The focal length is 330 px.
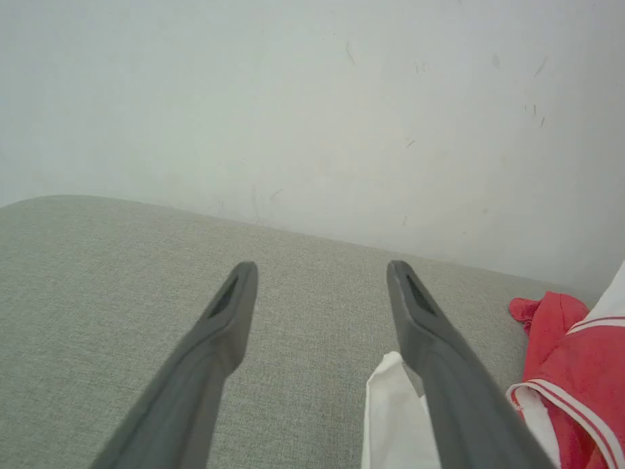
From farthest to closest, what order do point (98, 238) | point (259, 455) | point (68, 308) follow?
1. point (98, 238)
2. point (68, 308)
3. point (259, 455)

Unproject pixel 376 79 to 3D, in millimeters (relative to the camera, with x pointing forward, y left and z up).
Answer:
(447, -87, 212)

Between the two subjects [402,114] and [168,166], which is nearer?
[402,114]

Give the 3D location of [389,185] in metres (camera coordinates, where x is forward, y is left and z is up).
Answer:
(0.519, -0.121, 0.076)

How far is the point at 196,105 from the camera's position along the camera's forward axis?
49.6cm

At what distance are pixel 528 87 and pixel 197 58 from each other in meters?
0.46

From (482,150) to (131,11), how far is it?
1.727 feet

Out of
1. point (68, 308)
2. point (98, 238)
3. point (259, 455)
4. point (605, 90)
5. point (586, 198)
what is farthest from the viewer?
point (586, 198)

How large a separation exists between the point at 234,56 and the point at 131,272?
0.32 m

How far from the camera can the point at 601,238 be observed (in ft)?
1.69

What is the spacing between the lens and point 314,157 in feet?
1.68

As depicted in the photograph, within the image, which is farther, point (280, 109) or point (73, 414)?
point (280, 109)

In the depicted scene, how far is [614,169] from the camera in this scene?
46.2 centimetres

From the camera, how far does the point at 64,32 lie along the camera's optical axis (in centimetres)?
46.7

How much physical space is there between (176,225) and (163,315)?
17.6 centimetres

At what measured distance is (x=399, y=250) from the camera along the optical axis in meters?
0.57

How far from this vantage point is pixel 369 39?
1.393 ft

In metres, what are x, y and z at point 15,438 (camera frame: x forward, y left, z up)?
(0.184, 0.161, -0.110)

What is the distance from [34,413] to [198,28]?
454 mm

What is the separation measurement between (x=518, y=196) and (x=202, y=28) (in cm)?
52.1

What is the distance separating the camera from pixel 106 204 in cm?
46.2

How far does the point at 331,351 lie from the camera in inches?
10.25

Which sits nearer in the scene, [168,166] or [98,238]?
[98,238]
